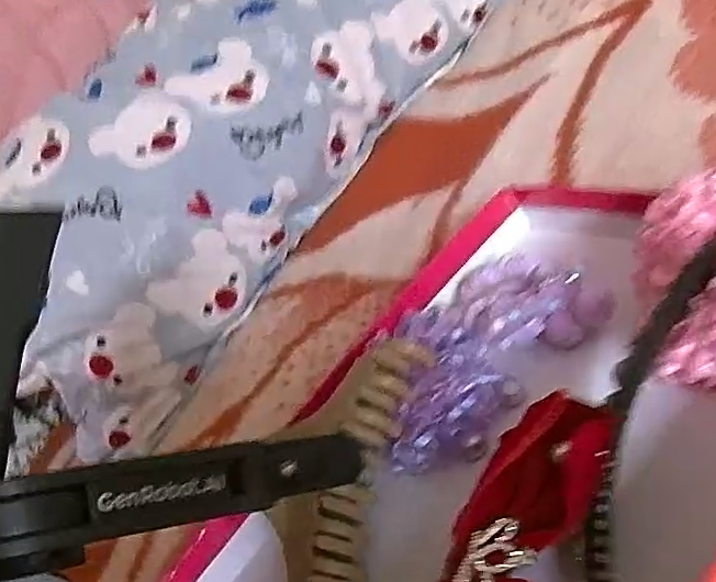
(1) Where along the depth axis is the point at x=156, y=141, counting from the camera? Report lengths in m. Just the number.
Solution: 0.49
(2) Which one is deeper in the image, the point at x=320, y=76 or the point at x=555, y=560?
Solution: point at x=320, y=76
(3) i need the depth for the point at x=391, y=272
Report lengths in m. Just the number.
Solution: 0.42
(4) If I drew a straight line from the point at x=122, y=571 to the point at x=555, y=560, how long would it be? Report lengths in m. Just the number.
Solution: 0.29
(5) closer to camera: the point at x=570, y=360 or the point at x=384, y=238?
Solution: point at x=570, y=360
(6) Let me know the depth of the point at x=122, y=571. Report lengths in m. Just the number.
Solution: 0.38
(7) How far is it from the point at x=320, y=76 over to the point at x=384, y=238? Report lengths in m. Just the number.
Solution: 0.16
